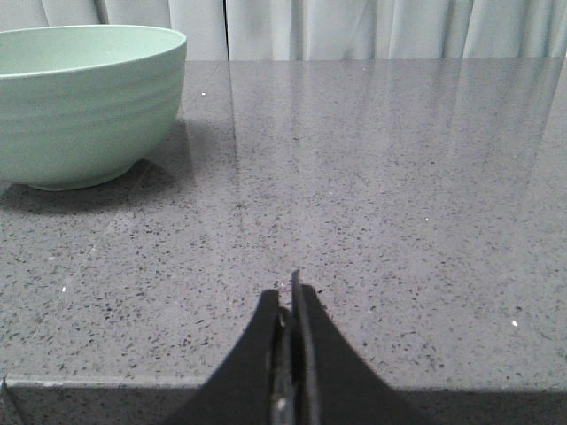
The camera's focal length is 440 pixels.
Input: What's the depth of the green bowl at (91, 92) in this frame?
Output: 10.2 in.
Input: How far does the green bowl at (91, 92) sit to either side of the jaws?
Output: Left by 4.5 in.
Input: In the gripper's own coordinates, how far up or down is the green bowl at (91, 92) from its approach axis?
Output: Up by 1.6 in.
